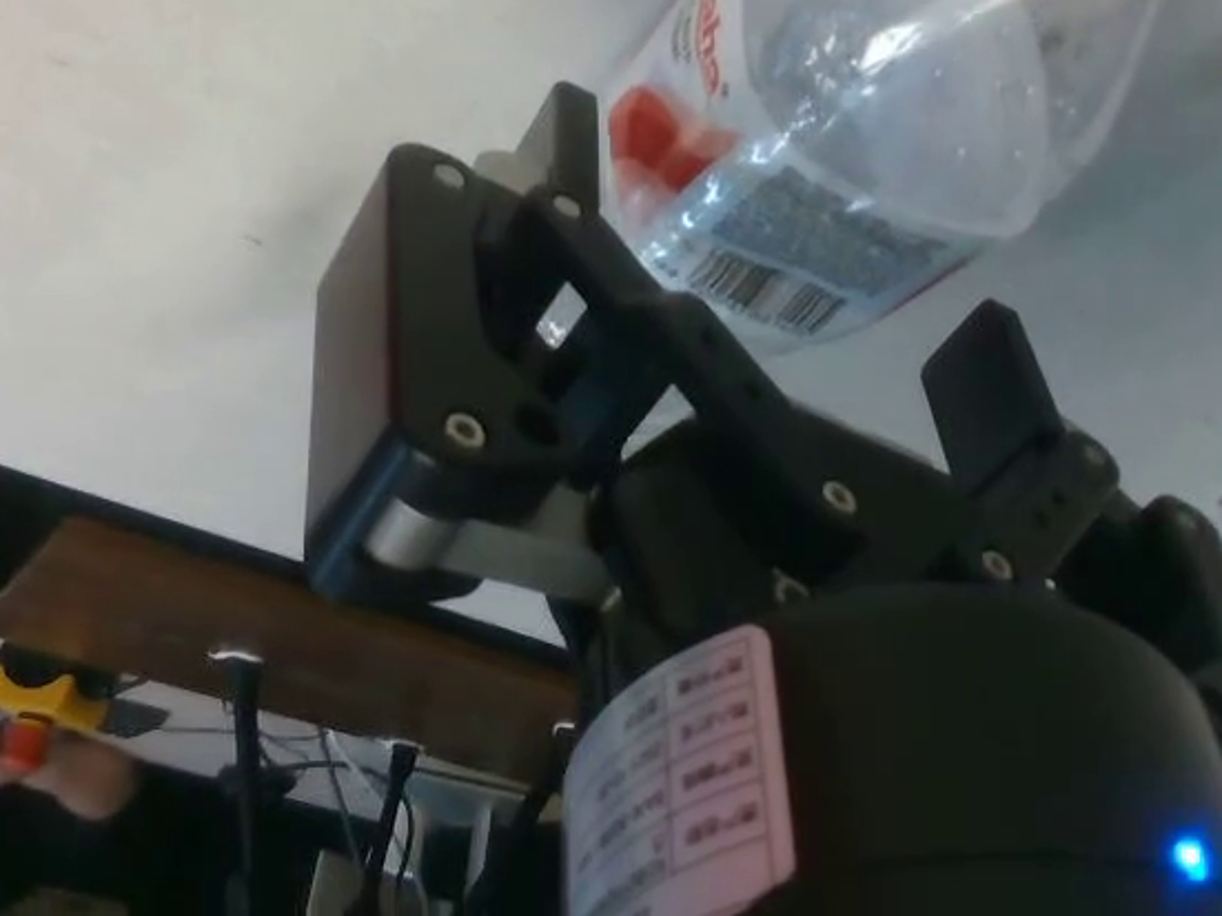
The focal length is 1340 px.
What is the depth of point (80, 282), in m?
0.423
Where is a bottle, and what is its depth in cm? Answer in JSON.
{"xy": [903, 56], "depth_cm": 19.6}
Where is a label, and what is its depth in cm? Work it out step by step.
Location: (759, 229)
Edge pixels: (654, 36), (866, 323)
Apparent size = sqrt((866 - 654)**2 + (323 - 36)**2) = 357 px
Real size ~ 6.5 cm
Depth = focal length * real size / apparent size = 1340 * 6.5 / 357 = 24.4 cm
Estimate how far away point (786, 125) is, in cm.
20.7
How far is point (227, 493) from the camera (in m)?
0.579
